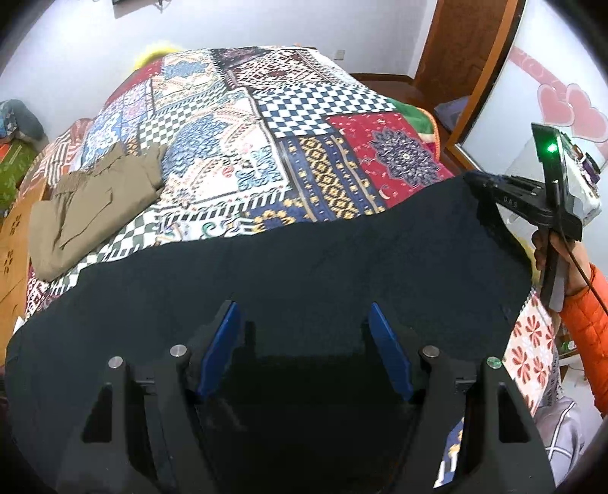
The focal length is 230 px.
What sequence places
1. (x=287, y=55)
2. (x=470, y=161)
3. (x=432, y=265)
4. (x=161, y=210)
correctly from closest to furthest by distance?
(x=432, y=265), (x=161, y=210), (x=287, y=55), (x=470, y=161)

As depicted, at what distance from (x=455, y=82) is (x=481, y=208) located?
1.93 metres

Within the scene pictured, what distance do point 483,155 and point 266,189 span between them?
1.35 metres

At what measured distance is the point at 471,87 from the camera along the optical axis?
113.2cm

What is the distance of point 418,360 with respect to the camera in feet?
0.23

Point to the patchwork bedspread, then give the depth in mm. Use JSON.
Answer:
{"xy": [243, 152], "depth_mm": 261}

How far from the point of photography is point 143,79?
38.2 centimetres

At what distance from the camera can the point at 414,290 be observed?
0.17 meters

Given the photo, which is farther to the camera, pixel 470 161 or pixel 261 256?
pixel 470 161

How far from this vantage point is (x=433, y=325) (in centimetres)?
14.7

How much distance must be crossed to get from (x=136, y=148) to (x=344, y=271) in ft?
1.48

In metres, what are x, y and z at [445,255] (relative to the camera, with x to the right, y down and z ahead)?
(0.130, 0.009, 0.189)

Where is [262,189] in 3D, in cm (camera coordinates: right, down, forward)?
(-4.8, -6.2, 24.9)

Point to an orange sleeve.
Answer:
(585, 327)

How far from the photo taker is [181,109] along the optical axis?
0.38 metres

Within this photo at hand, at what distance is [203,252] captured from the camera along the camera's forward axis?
169 mm

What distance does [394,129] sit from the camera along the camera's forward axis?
0.33 m

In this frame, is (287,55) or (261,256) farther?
(287,55)

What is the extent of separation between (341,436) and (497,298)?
0.18 metres
